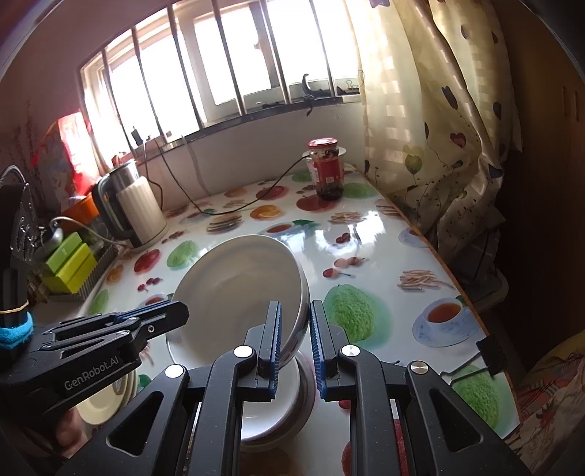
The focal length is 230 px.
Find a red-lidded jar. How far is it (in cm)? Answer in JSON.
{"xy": [325, 166], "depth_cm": 46.0}
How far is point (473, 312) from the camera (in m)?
0.21
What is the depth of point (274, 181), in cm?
68.3
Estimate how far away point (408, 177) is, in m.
0.51
